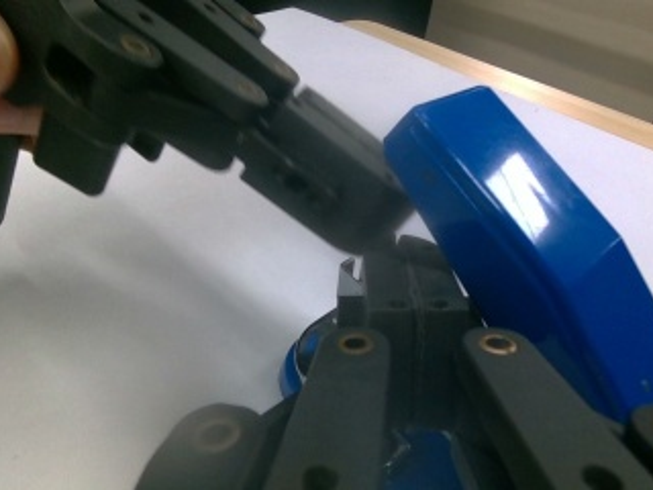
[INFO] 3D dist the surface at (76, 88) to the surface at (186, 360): 9.0 cm
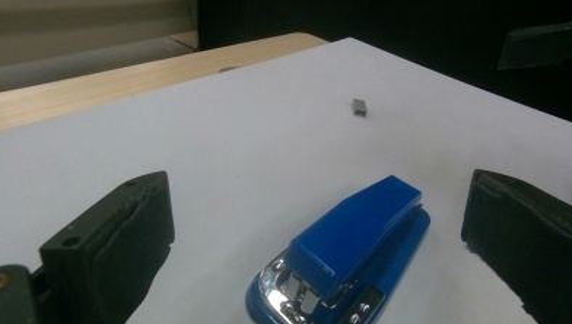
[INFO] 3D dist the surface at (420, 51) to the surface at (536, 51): 63.5 cm
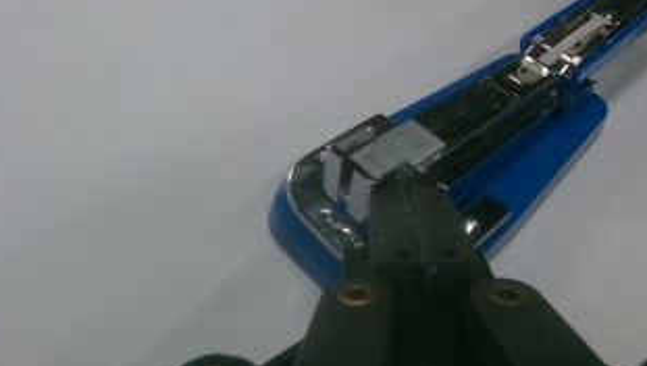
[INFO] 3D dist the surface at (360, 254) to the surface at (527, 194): 7.5 cm
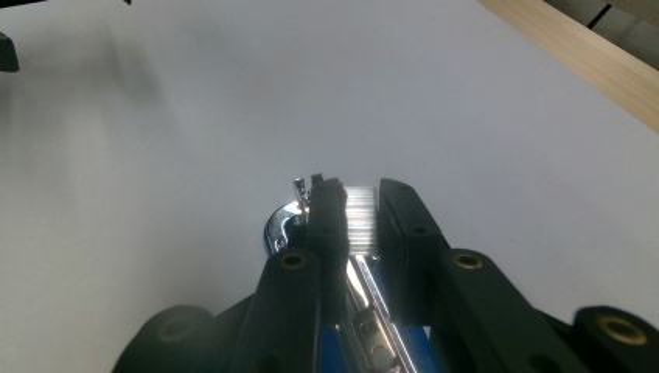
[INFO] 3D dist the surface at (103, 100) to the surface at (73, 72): 5.2 cm
